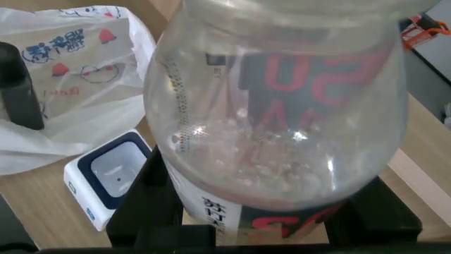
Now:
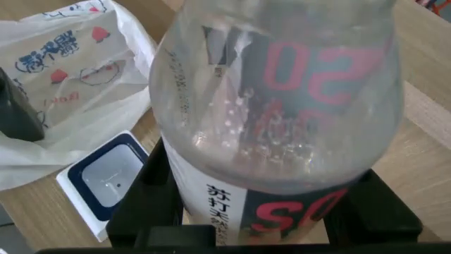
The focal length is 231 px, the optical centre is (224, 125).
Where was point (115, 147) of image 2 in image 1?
[123, 143]
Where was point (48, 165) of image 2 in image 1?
[52, 154]
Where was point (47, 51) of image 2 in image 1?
[56, 44]
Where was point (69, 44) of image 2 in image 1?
[76, 41]
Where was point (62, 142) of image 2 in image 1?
[64, 134]
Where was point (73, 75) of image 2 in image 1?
[75, 71]
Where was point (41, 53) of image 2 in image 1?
[50, 46]
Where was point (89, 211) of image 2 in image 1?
[98, 199]
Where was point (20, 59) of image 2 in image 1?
[27, 49]
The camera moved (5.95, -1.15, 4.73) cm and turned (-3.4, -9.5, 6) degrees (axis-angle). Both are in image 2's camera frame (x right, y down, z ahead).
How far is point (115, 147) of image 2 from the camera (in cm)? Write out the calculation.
In image 1: (123, 143)
Lens distortion: small
Corrected for the turn = (123, 143) rotated by (3.4, 9.5, -6) degrees = (168, 137)
Parallax in x = 168 - 115 = 53 px
Pixels from centre = 168 - 224 = -56 px
Depth = (focal length * move right - pixels from centre * move ahead) / parallax = (231 * 5.95 - (-56) * 4.73) / 53 = (1374.45 - (-264.88)) / 53 = 1639.33 / 53 = 30.9 cm
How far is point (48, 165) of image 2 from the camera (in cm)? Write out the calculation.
In image 1: (52, 154)
Lens distortion: small
Corrected for the turn = (52, 154) rotated by (3.4, 9.5, -6) degrees = (109, 152)
Parallax in x = 109 - 48 = 61 px
Pixels from centre = 109 - 224 = -115 px
Depth = (focal length * move right - pixels from centre * move ahead) / parallax = (231 * 5.95 - (-115) * 4.73) / 61 = (1374.45 - (-543.95)) / 61 = 1918.4 / 61 = 31.4 cm
